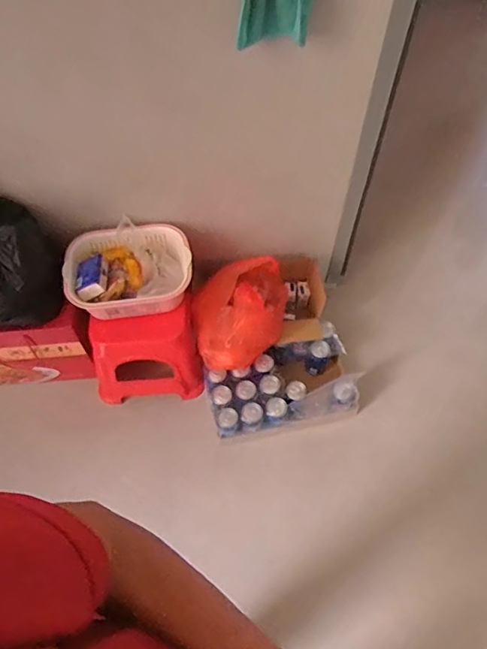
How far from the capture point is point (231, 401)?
1310mm

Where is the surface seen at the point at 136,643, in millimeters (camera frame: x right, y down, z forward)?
(-68, 203, 314)

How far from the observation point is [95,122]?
1255 mm

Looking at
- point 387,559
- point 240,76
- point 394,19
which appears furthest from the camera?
point 240,76

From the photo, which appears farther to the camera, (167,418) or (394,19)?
(167,418)

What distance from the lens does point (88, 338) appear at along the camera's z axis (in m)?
1.28

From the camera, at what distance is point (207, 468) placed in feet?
4.57

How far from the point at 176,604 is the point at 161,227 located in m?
1.05

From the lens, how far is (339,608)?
1.16 metres

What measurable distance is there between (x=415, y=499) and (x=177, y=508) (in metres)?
0.64

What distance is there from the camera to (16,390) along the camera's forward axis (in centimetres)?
146.2

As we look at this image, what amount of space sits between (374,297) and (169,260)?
682 millimetres

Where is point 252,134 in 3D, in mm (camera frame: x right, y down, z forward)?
(24, -537, 1394)

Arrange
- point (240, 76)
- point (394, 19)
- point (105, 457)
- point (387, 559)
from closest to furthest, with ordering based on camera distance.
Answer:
1. point (394, 19)
2. point (387, 559)
3. point (240, 76)
4. point (105, 457)

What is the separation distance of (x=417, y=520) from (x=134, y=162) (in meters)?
1.20

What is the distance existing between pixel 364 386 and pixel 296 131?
2.465 ft

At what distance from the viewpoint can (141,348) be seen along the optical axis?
50.29 inches

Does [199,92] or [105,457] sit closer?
[199,92]

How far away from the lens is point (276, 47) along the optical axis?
4.144ft

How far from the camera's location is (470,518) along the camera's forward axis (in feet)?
4.10

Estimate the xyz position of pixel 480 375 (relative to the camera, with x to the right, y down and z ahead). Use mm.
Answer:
(805, 172, 1679)

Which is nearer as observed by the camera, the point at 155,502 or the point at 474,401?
the point at 155,502

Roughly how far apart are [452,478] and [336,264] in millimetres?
691
